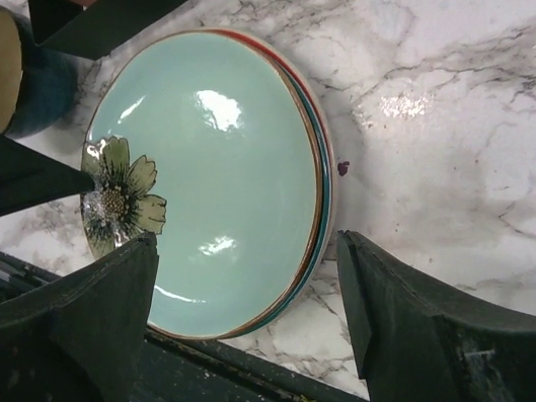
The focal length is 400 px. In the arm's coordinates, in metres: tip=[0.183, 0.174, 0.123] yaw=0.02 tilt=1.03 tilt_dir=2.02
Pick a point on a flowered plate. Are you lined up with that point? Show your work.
Flowered plate: at (202, 157)
Spot straight below the gripper: (361, 224)
Error right in the image ≈ -0.102 m
Error up in the image ≈ 0.046 m
Image right, in the arm's axes = (cos(yaw), sin(yaw)) = (cos(0.02), sin(0.02)) = (1.000, 0.020)
Image up, in the arm's axes = (-sin(yaw), cos(yaw)) = (-0.020, 1.000)
Move = error right · image right + error up · image up = -0.102 · (1.000, 0.020) + 0.046 · (-0.020, 1.000) = (-0.103, 0.044) m
New position = tip + move = (0.183, 0.174) + (-0.103, 0.044) = (0.080, 0.218) m
Length of the move = √((-0.103)² + 0.044²) = 0.112 m
Lined up (within 0.02 m)? 0.112 ≥ 0.02, so no
